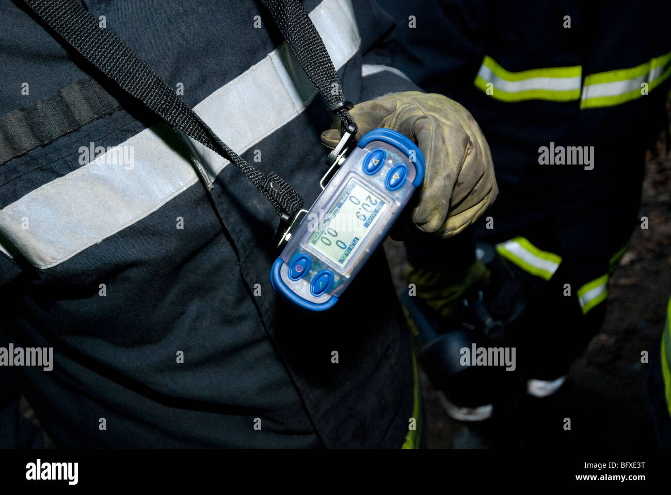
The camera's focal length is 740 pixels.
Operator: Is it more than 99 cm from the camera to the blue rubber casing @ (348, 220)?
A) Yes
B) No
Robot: B
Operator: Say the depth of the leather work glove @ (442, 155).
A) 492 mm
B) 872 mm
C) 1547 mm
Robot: A
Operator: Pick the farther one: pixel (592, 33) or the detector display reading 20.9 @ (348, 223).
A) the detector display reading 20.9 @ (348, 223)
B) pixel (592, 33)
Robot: B
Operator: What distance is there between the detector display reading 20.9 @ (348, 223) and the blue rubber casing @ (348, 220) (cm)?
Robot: 0.2 cm.
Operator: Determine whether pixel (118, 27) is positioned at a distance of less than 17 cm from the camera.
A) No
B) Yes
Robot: A
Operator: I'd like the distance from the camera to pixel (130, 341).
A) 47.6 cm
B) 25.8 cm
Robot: A
